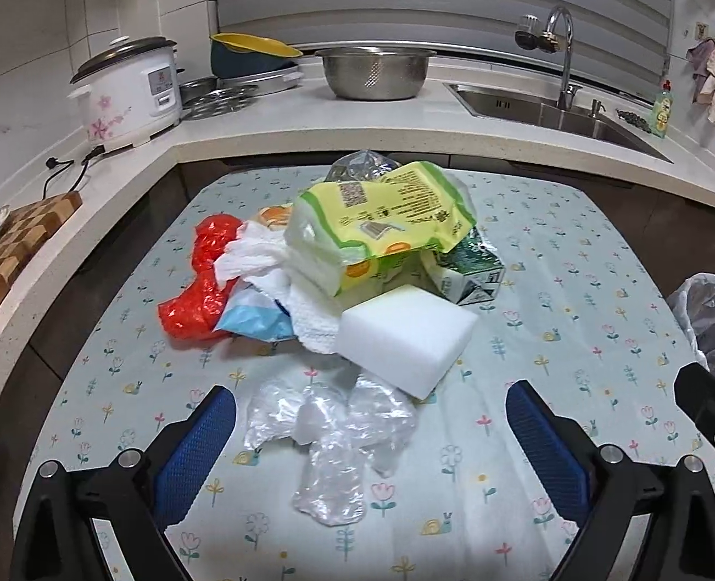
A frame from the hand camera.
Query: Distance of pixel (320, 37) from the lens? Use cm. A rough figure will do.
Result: 85 centimeters
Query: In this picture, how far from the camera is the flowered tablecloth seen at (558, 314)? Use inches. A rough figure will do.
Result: 11 inches
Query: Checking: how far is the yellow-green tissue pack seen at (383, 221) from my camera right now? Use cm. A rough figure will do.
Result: 26 centimeters
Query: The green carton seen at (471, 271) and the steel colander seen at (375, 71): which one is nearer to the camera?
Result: the green carton
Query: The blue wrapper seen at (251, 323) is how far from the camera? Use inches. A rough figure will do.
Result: 10 inches
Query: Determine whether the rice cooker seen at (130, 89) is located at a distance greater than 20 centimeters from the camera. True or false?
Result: true
